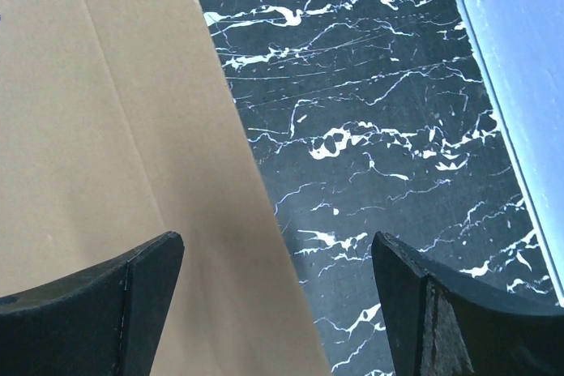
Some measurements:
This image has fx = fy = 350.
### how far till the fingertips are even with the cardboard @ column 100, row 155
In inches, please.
Estimated 2.2 in.

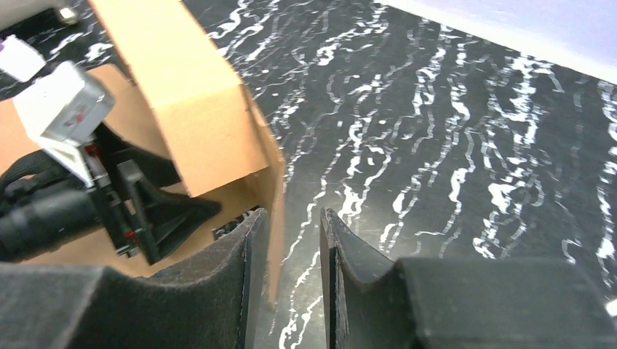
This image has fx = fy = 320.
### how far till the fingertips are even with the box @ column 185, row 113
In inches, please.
Estimated 2.8 in.

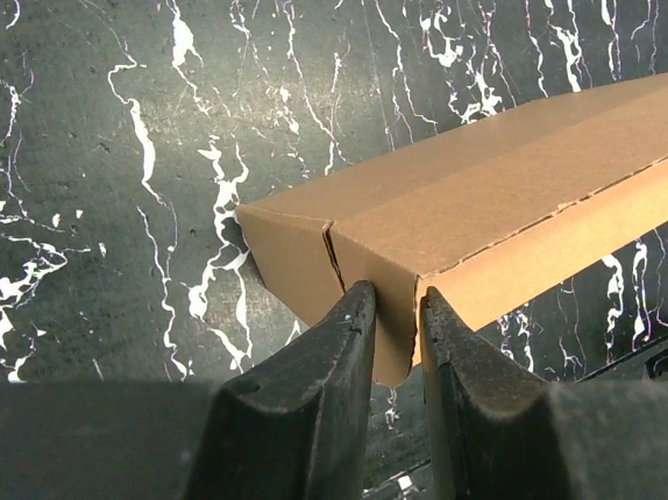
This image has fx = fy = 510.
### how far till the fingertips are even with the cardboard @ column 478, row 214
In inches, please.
Estimated 1.0 in.

